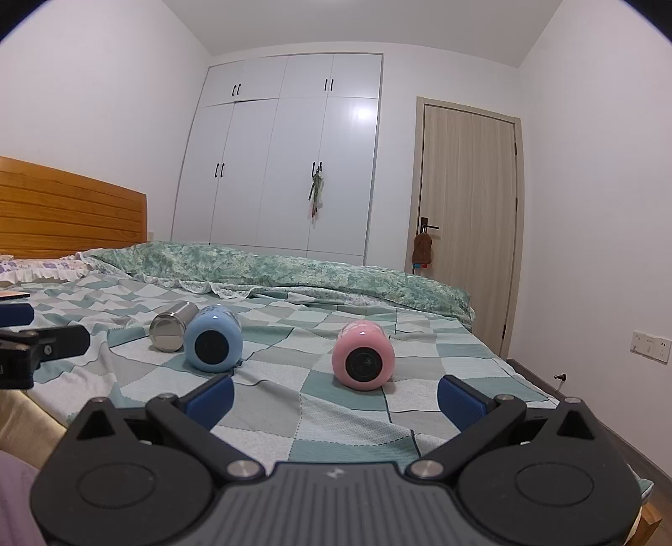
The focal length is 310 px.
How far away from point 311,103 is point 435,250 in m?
1.565

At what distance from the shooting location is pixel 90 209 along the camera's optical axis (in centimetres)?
140.9

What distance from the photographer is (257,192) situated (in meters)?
2.305

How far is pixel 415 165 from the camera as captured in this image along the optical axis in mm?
2142

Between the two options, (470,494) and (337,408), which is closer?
(470,494)

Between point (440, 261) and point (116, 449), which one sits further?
point (440, 261)

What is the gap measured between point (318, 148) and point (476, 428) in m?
2.481

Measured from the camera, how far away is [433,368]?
1.468 feet

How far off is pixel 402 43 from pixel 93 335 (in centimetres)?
305.0

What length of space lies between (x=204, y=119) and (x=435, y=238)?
2.284 m

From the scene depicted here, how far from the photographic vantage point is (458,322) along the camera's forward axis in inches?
33.51

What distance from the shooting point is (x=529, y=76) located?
1.715 m

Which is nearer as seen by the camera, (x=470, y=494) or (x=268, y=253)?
(x=470, y=494)

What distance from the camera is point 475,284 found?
217.2 centimetres

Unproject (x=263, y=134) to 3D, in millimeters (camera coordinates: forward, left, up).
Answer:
(2255, 612, 1399)

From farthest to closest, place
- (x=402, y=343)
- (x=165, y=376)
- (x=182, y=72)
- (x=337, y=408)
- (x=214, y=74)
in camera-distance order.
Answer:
(x=214, y=74)
(x=182, y=72)
(x=402, y=343)
(x=165, y=376)
(x=337, y=408)

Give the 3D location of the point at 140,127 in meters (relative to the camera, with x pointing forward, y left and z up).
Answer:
(1.733, 1.489, 1.331)

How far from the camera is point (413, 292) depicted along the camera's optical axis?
43.48 inches

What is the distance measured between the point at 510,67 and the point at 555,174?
52.70 inches

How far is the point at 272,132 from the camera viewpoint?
224.4 centimetres

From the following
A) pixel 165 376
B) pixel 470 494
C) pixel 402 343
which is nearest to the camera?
pixel 470 494

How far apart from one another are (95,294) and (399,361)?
925 millimetres

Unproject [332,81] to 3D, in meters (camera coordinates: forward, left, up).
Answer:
(2.142, 0.045, 1.872)
